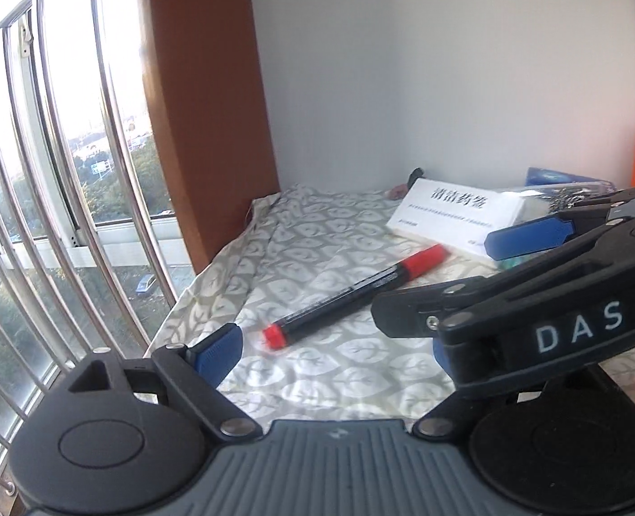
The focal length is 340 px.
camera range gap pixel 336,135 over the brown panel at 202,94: 5 inches
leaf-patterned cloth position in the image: 310,364
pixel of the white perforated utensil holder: no white perforated utensil holder visible
